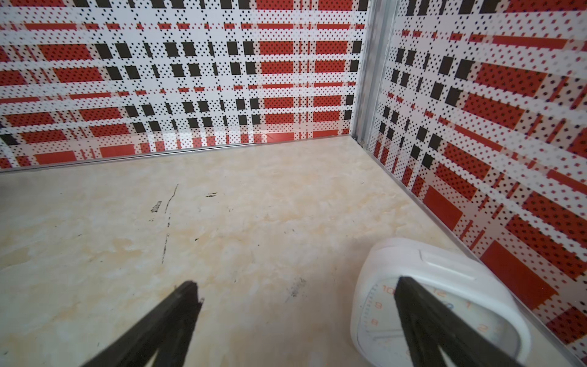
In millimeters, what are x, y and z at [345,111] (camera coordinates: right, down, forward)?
(124, -160, 512)

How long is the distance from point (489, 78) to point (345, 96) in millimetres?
278

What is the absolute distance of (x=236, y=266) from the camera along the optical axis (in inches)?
9.39

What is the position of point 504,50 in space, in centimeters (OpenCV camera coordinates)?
(23.9, -13.9, 23.5)

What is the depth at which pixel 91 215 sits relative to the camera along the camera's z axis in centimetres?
29.8

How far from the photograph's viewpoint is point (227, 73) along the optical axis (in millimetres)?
427

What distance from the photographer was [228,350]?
0.177 metres

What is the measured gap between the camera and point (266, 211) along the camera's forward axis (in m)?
0.307

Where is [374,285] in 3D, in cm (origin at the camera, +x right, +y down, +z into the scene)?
(5.7, 7.0, 14.8)

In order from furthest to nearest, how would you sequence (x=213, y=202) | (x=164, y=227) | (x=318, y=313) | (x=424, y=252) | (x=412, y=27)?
(x=412, y=27)
(x=213, y=202)
(x=164, y=227)
(x=318, y=313)
(x=424, y=252)

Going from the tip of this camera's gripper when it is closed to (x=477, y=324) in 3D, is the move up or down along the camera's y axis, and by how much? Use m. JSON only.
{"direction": "down", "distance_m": 0.033}

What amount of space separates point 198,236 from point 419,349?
259mm

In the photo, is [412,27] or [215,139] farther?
[215,139]

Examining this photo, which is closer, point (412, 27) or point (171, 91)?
point (412, 27)

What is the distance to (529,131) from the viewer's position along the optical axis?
22.2 cm

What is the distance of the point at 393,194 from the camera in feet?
1.094

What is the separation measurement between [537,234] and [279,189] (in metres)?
0.321

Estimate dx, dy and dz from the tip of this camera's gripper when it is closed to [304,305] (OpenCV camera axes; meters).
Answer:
(0.008, 0.066, 0.111)

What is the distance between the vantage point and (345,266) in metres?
0.239

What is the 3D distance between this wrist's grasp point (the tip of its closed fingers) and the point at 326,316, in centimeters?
12.9

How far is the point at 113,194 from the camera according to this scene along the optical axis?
0.335 meters

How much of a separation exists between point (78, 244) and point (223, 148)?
287mm

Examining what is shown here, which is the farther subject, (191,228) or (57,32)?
(57,32)

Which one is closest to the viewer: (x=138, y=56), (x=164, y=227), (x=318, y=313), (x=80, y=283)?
(x=318, y=313)

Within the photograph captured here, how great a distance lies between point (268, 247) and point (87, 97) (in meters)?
0.459

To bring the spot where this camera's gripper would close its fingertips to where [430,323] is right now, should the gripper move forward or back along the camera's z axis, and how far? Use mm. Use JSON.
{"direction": "back", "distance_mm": 22}

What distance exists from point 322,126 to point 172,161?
347mm
